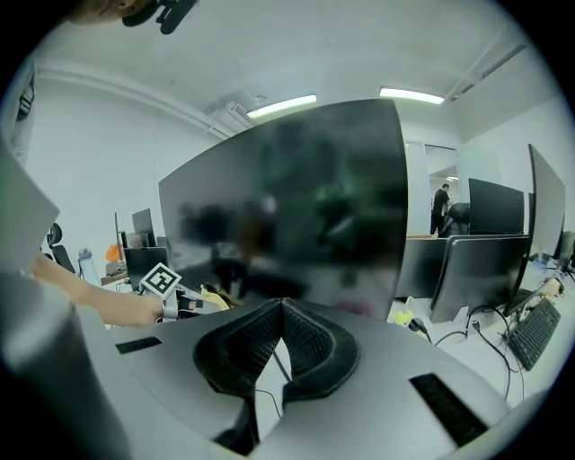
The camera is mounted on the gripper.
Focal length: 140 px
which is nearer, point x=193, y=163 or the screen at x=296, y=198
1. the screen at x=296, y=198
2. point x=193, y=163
1
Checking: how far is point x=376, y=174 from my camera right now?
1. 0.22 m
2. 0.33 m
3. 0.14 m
3
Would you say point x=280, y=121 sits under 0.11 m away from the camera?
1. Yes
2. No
2
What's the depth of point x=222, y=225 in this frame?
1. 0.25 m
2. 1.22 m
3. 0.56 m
1
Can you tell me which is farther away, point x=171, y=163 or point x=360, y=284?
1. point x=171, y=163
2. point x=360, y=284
1
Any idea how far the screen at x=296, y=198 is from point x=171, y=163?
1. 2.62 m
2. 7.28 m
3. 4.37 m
1
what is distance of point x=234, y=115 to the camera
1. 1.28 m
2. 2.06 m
2
